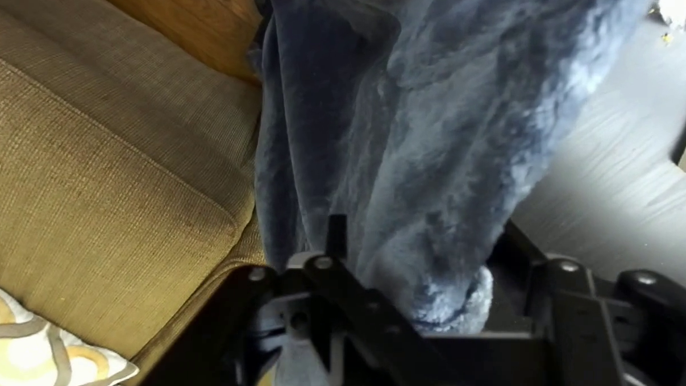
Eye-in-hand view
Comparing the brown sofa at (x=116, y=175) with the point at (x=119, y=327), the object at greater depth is the point at (x=119, y=327).
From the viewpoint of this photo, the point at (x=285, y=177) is 561 millimetres away.
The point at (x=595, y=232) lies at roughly 522 millimetres from the camera.
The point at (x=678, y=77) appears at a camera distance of 416 millimetres.
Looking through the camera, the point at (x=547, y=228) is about 520 millimetres away.
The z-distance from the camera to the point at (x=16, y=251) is 566 millimetres.
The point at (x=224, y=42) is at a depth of 892 millimetres.
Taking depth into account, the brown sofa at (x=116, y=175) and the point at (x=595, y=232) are 609 millimetres apart.
